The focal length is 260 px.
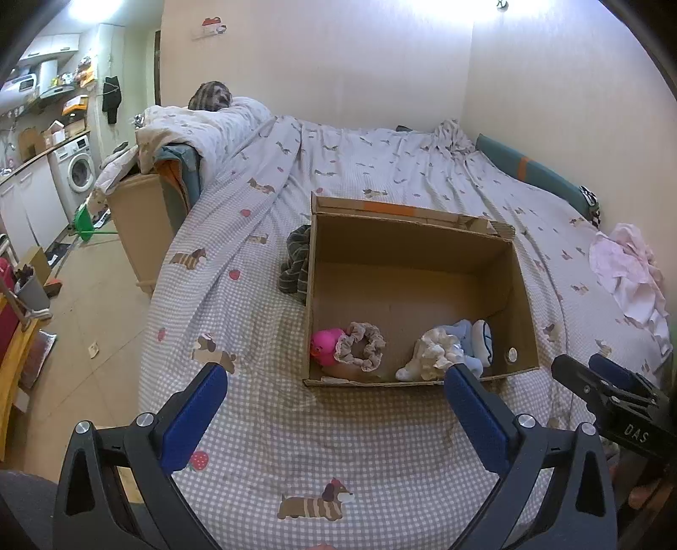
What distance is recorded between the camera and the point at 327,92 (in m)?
1.318

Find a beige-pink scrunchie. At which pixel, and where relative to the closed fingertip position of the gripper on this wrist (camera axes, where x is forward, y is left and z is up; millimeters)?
[364,345], offset (207, -38, -41)

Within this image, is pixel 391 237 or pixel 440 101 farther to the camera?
pixel 440 101

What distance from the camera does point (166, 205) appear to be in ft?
1.624

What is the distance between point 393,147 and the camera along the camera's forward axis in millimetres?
1202

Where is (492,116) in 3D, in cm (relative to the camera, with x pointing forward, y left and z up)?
(118.1, -101.2, 110.7)

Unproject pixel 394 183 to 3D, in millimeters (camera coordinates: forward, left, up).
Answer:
(797, -192, 342)

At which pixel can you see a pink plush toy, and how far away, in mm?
[325, 345], 292 mm

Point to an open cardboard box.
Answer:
(417, 250)

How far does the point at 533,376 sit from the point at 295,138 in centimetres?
108.4

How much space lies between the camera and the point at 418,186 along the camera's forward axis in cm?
82.7

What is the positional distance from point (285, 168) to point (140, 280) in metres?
0.750

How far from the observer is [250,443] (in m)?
0.232

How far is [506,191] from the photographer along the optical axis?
0.949m

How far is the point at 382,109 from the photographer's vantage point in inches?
56.52

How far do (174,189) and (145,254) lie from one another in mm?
483

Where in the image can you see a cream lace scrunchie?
(432,353)

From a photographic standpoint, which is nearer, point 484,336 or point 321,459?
point 321,459

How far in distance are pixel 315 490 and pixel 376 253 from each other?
12.06 inches

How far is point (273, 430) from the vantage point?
0.242m

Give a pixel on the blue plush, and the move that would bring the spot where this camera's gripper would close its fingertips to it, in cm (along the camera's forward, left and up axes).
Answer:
[466,339], offset (19.0, -17.8, -3.5)

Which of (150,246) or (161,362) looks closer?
(161,362)
